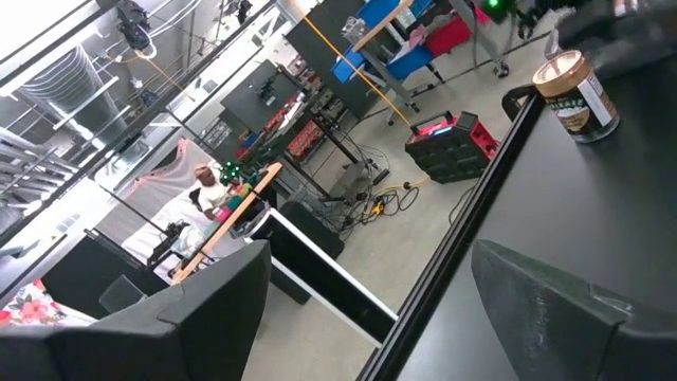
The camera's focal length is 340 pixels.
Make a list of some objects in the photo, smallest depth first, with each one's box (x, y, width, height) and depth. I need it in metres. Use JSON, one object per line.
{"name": "brown jar", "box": [533, 51, 87, 92], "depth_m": 0.415}
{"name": "black red toolbox", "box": [405, 111, 92, 72], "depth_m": 2.074}
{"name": "wooden table", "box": [172, 163, 110, 122], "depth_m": 2.795}
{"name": "red plastic bin", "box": [424, 8, 66, 49], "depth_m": 3.069}
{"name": "black monitor", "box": [219, 60, 80, 72], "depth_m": 3.118}
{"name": "wooden table", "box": [352, 0, 62, 52], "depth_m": 3.139}

